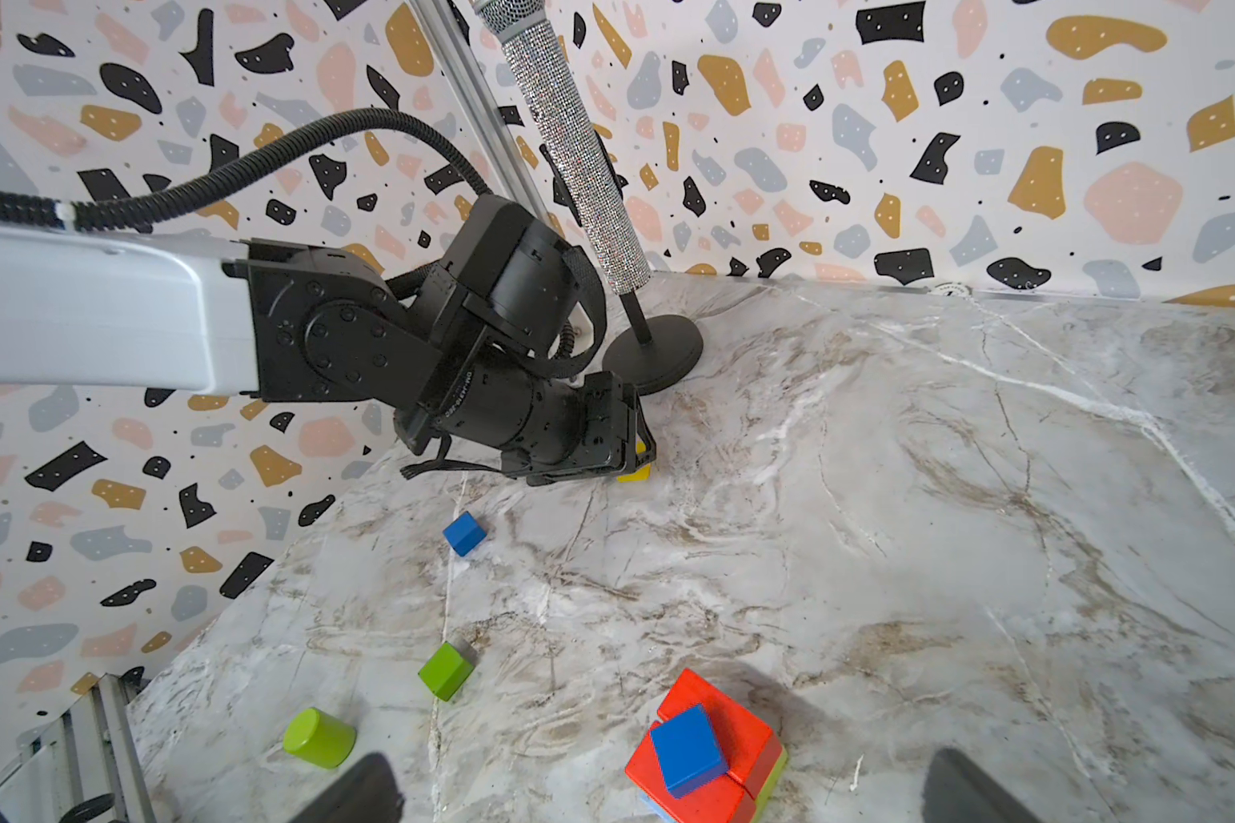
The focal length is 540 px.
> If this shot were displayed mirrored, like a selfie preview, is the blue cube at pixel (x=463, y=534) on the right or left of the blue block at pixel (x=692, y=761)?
Right
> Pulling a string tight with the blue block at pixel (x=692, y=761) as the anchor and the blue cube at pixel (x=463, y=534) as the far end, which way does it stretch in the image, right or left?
Left
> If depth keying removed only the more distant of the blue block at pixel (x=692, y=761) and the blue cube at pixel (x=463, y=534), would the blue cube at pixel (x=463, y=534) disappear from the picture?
Yes
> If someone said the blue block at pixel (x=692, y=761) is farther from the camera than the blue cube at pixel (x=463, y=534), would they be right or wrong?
Wrong
